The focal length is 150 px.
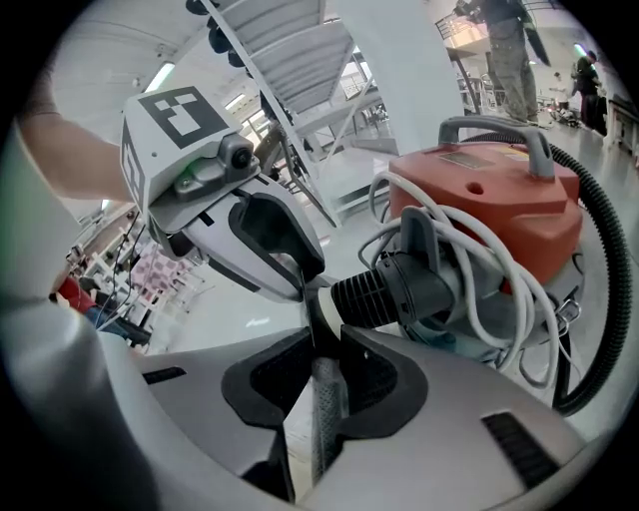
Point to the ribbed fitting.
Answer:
(384, 290)

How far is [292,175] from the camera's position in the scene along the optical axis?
78.0 centimetres

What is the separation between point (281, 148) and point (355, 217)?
23.09 inches

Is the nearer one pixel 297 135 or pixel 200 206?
pixel 200 206

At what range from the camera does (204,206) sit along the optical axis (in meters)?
0.084

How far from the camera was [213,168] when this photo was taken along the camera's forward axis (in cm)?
8.2

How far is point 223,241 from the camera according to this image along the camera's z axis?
0.089m

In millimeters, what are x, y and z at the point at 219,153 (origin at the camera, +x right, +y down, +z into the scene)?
(-77, -73, 83)

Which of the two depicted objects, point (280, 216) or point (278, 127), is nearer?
point (280, 216)

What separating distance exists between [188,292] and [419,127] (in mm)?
2164

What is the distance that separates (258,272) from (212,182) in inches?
2.82

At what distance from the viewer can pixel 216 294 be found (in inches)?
41.01

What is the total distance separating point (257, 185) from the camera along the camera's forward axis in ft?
0.399

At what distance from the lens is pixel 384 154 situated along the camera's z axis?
1066mm

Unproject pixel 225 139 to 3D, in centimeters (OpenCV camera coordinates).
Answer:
(-7.2, -8.2, 7.9)

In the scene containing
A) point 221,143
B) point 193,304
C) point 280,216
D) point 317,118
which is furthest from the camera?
point 193,304

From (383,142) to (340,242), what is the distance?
96.2 cm

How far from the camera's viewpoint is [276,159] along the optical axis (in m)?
0.687
